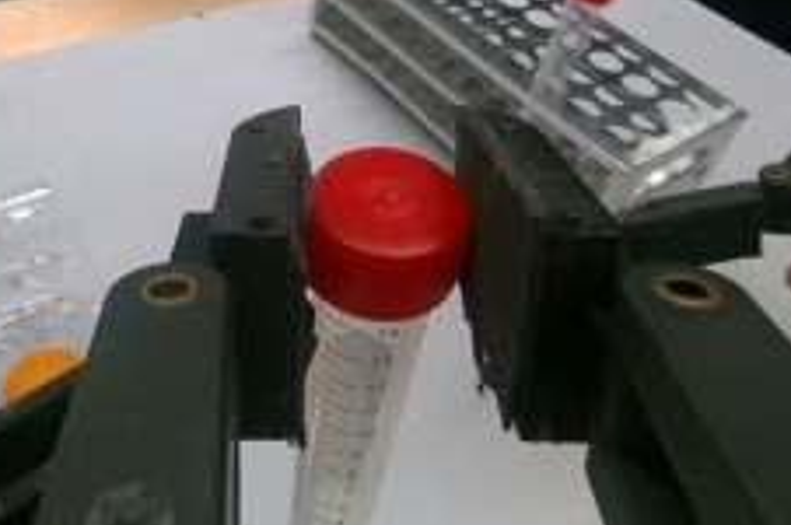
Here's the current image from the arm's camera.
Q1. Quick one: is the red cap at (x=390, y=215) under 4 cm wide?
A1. yes

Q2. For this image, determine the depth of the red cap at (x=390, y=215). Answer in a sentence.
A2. The estimated depth of the red cap at (x=390, y=215) from the camera is 9.3 cm.

